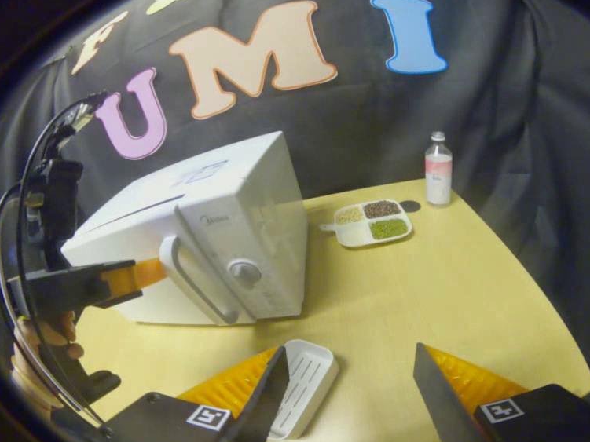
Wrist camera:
[request] Between the handle at column 188, row 285 and the microwave at column 235, row 202, what's the distance?
1: 129 mm 2: 551 mm 3: 266 mm
[reply] 1
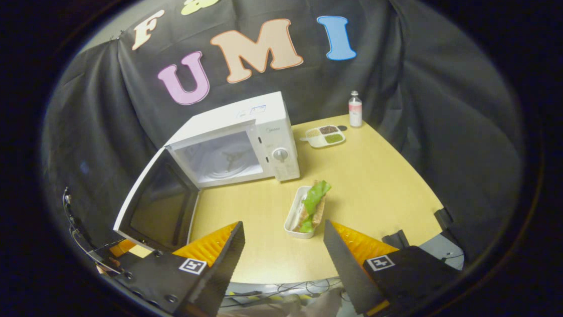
[request] Between the point at column 263, row 195 and the wooden table at column 377, row 184, what's the distance?
1: 188 mm 2: 365 mm 3: 712 mm
[reply] 2
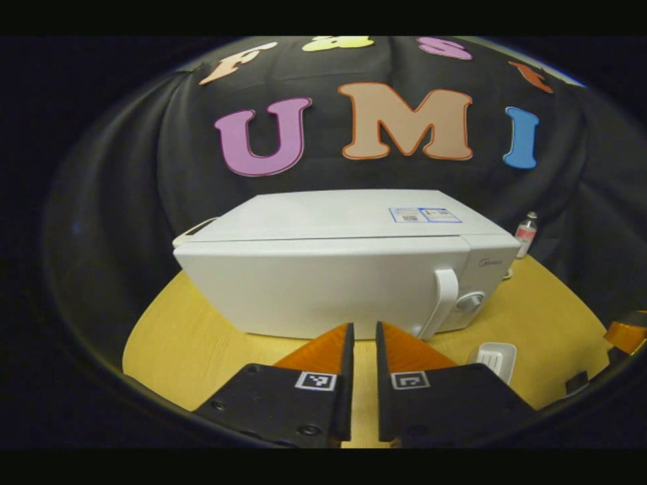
[request] Between the small white tray at column 496, row 357 and the round wooden table at column 203, row 330, what's the distance?
1: 577 mm 2: 1190 mm 3: 279 mm
[reply] 1
